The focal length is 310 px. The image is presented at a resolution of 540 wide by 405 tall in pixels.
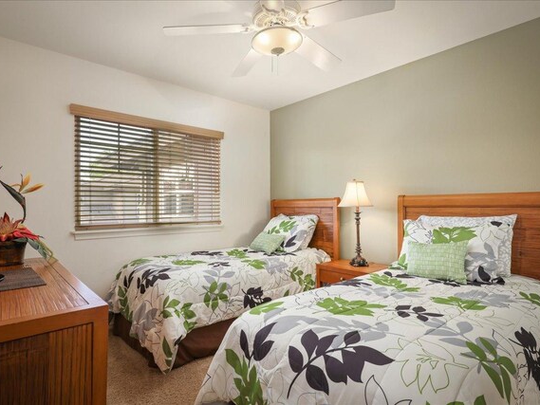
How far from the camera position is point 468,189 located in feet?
8.37

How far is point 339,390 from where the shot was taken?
41.0 inches

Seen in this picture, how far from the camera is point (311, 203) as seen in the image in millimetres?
3653

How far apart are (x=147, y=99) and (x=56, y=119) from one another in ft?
2.79

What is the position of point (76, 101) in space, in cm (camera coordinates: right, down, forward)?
(-171, -89, 272)

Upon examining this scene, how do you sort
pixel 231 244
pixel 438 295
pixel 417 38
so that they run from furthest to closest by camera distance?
pixel 231 244
pixel 417 38
pixel 438 295

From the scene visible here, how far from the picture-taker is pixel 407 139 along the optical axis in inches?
115

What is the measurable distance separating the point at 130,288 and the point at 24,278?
1.13m

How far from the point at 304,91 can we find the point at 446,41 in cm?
146

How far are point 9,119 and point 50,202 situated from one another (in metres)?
0.70

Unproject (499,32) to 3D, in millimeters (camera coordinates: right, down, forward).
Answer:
(1735, -1285, 2399)

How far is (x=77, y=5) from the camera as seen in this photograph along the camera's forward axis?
202cm

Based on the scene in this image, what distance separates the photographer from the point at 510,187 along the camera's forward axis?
2351mm

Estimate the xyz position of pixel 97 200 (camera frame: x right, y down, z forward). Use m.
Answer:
(-1.59, -0.02, 2.83)

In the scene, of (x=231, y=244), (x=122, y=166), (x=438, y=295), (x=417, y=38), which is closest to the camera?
(x=438, y=295)

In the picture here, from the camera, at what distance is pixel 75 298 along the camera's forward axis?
1.14 meters

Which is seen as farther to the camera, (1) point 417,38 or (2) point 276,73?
(2) point 276,73

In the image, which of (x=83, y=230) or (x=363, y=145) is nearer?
(x=83, y=230)

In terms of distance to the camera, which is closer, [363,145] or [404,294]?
[404,294]

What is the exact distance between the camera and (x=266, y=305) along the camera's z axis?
1597mm

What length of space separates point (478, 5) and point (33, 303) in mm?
2925

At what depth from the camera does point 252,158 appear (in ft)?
13.4

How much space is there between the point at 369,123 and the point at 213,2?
74.7 inches
